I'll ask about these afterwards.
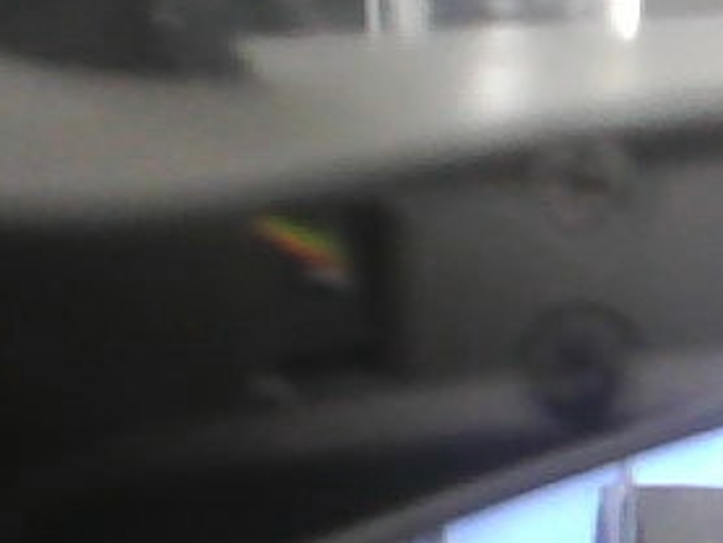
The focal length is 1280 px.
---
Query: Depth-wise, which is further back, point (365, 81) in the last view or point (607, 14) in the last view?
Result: It's point (607, 14) in the last view.
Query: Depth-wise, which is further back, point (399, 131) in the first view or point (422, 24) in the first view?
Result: Looks like point (422, 24) in the first view.
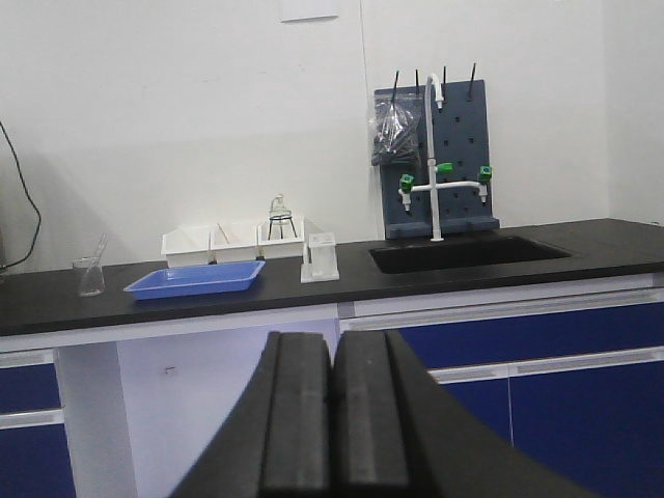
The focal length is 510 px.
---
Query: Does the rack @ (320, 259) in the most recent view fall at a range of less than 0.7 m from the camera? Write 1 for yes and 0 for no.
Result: 0
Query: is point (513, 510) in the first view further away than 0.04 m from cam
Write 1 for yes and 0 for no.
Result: 1
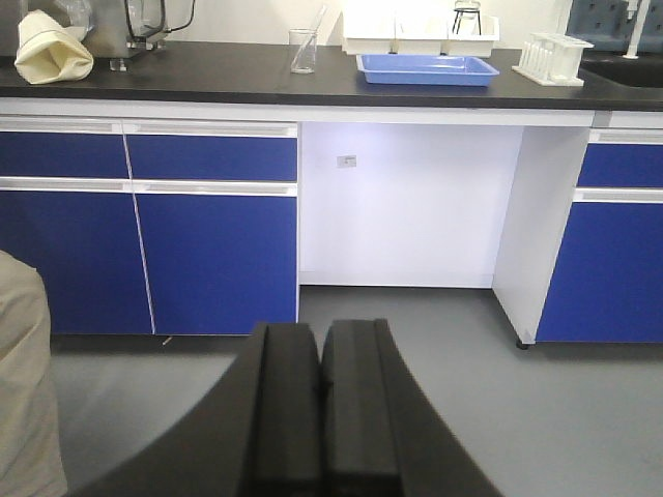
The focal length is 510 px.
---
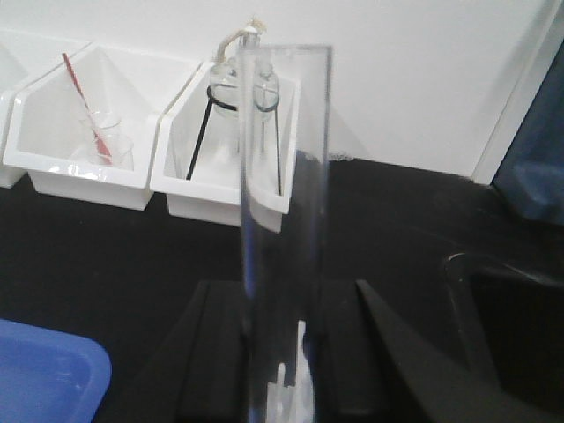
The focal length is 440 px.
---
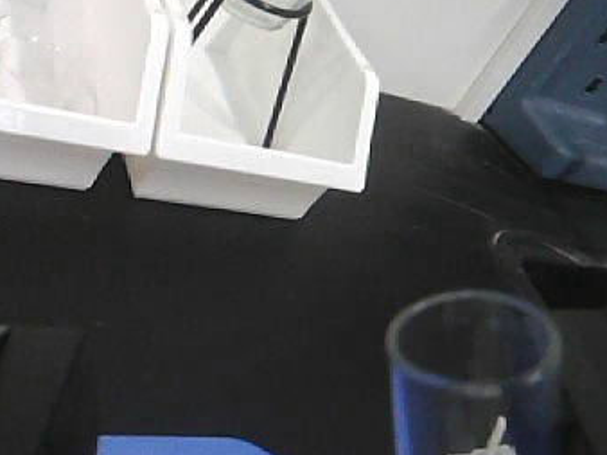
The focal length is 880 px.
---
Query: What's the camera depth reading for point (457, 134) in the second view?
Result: I'd say 1.855 m.
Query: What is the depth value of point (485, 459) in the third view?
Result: It's 1.164 m away.
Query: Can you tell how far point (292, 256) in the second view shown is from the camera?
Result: 1.714 m, roughly.
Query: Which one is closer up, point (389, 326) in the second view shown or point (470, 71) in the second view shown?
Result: Point (389, 326) in the second view shown is closer.
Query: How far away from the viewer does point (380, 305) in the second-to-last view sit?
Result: Somewhere near 0.099 m.
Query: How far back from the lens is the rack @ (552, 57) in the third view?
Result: Estimated at 1.211 m.
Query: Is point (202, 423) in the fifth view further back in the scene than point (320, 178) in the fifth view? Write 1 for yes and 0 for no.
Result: 0
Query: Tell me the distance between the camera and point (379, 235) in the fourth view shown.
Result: It's roughly 0.541 m from the lens.
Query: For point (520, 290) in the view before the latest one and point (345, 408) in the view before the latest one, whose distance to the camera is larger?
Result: It's point (520, 290) in the view before the latest one.
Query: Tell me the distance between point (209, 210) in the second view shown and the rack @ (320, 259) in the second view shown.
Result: About 0.727 m, straight-line.
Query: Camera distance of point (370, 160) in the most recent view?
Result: It's about 0.753 m away.
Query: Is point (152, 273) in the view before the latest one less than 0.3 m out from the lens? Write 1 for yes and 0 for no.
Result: 0
